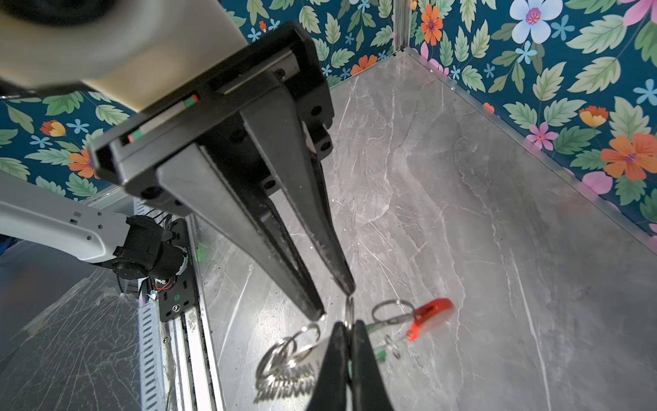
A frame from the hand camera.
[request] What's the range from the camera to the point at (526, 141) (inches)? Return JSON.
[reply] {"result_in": 18.9}
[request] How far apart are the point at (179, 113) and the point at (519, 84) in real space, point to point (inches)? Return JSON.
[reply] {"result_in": 23.9}
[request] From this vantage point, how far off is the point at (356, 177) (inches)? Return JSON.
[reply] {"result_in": 20.7}
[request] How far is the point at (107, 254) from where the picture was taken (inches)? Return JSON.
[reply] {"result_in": 14.9}
